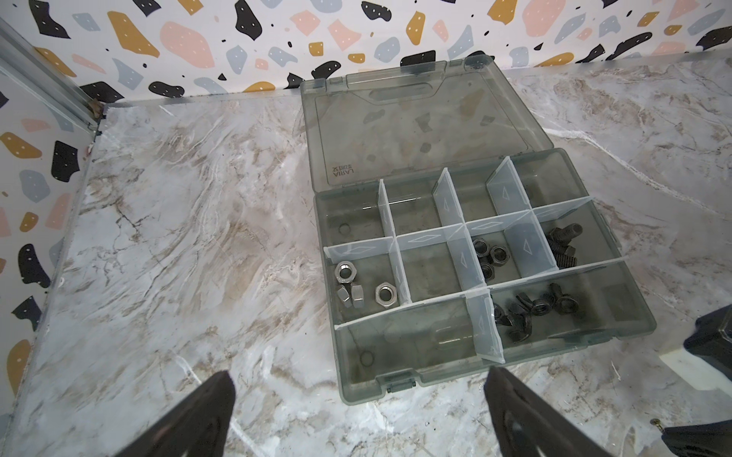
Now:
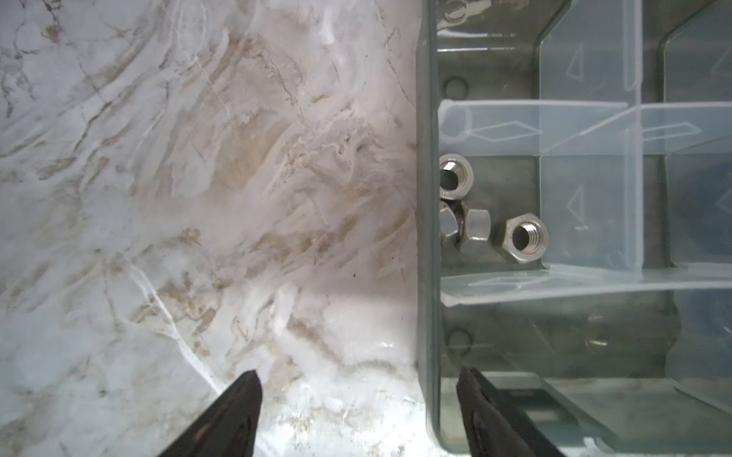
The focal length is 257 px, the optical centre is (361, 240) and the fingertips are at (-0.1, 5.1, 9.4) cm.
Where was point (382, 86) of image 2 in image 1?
[309, 233]
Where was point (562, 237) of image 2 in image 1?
[400, 290]
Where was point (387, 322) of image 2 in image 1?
[327, 357]
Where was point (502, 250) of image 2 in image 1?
[376, 302]
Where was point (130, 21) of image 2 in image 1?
[178, 225]
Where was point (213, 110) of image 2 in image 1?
[222, 260]
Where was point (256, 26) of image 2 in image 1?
[243, 216]
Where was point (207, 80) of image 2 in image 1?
[219, 246]
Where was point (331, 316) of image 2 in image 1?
[295, 360]
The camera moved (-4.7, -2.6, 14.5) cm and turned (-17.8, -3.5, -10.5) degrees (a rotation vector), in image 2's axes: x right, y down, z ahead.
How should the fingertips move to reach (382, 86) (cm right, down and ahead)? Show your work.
Same point in image 1: (309, 233)
Lens distortion: small, but non-square pixels can throw off triangulation
Estimated depth: about 15.9 cm
Right of the camera: about 1.3 cm
Down from the camera: about -8.9 cm
From the fingertips = (right, down, depth) - fingertips = (1.3, -8.9, 15.9) - (-0.1, 5.1, 9.4) = (1.4, -14.0, 6.5) cm
Between the fingers? no
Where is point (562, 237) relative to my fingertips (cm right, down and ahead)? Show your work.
Same point in image 1: (400, 290)
Lens distortion: small
Corrected for the turn = (400, 290) rotated by (17.8, 3.5, 10.5) degrees = (413, 218)
Shift in x = 413 - 562 = -149 px
Pixels from centre = 413 - 361 = 52 px
Depth = (focal length * move right - pixels from centre * move ahead) / shift = (257 * (-4.7) - 52 * 14.5) / (-149) = (-1207.9 - 754) / (-149) = -1961.9 / (-149) = 13.2 cm
Right of the camera = (x - centre x) * depth / focal length = (562 - 361) * 13.2 / 257 = 10.3 cm
Down from the camera = (y - centre y) * depth / focal length = (237 - 240) * 13.2 / 257 = -0.2 cm
From the fingertips = (right, down, depth) - fingertips = (10.3, -0.2, 13.2) - (-0.1, 5.1, 9.4) = (10.4, -5.3, 3.8) cm
Between the fingers? no
